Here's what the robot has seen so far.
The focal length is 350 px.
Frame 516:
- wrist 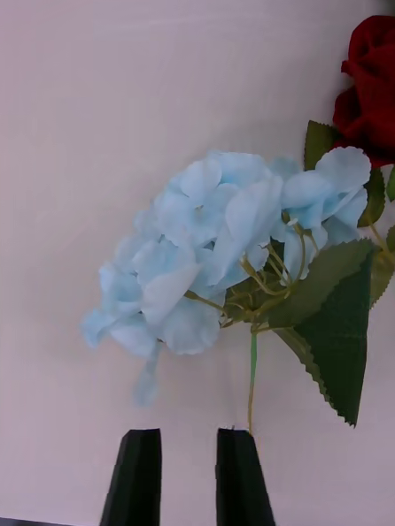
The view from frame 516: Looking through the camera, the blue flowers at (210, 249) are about 17 cm away.
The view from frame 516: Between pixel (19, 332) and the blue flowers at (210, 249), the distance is 18 cm.
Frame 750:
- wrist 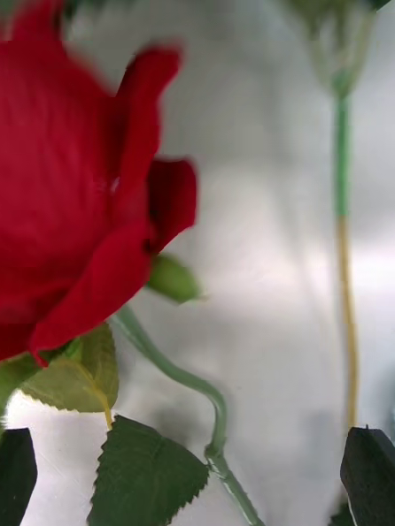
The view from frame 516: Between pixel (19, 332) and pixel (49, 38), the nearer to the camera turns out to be pixel (49, 38).
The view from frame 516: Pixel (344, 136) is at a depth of 20 cm.
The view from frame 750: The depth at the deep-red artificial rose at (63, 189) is 6 cm.
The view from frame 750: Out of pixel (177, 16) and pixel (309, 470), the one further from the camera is pixel (309, 470).
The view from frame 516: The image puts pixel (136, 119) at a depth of 21 cm.
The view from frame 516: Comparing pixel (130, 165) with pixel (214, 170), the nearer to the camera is pixel (214, 170).
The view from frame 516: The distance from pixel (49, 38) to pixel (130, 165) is 8 cm.
